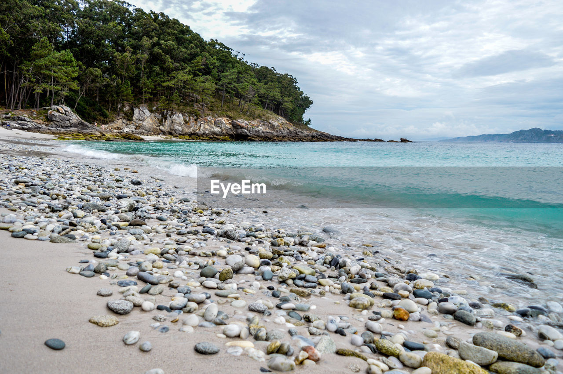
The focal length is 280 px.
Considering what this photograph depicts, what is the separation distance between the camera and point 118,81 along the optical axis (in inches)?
2172

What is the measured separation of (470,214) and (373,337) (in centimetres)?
671

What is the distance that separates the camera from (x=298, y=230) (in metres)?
5.73

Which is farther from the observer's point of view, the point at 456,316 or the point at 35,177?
the point at 35,177

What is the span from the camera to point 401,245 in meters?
5.00

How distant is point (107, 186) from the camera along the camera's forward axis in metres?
8.07

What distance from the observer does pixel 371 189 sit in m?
10.7

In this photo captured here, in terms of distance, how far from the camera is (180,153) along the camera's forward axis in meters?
25.2

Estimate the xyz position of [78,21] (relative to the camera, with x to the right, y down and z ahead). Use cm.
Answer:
(-3883, -3164, 5403)

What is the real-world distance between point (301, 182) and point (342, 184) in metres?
1.70

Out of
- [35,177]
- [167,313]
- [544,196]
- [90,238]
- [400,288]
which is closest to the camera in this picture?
[167,313]

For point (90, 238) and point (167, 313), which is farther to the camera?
point (90, 238)

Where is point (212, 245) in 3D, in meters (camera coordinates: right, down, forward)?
(-1.08, 0.92, 4.45)

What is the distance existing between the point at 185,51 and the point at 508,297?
7684 cm

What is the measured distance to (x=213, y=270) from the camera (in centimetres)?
328

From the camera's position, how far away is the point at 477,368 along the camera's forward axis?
1.88 meters

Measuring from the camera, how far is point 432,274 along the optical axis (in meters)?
3.71

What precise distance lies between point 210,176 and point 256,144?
4116cm

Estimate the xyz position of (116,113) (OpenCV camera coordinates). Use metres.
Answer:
(-32.88, -14.66, 56.38)

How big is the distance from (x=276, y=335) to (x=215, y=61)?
3183 inches

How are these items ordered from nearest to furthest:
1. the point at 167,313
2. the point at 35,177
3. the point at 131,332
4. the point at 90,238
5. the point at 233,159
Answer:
1. the point at 131,332
2. the point at 167,313
3. the point at 90,238
4. the point at 35,177
5. the point at 233,159

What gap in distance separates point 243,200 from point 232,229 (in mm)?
3651

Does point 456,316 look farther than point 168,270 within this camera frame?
No
